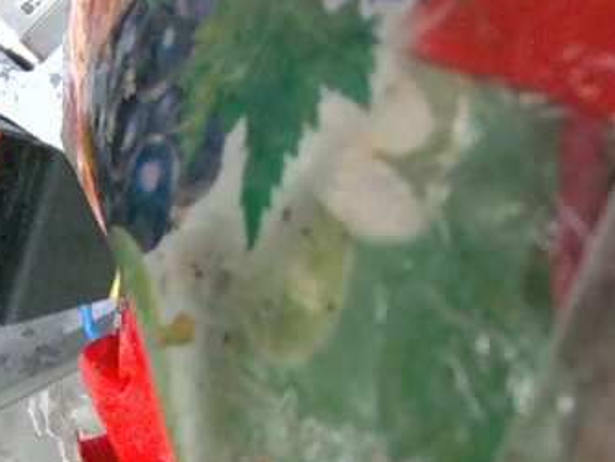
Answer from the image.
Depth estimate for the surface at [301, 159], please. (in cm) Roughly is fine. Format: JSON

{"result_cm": 6}

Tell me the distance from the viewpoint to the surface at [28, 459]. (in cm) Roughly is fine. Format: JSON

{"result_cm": 62}

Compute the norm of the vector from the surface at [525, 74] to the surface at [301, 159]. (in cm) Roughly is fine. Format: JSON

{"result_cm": 2}

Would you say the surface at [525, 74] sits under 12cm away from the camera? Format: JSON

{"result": true}

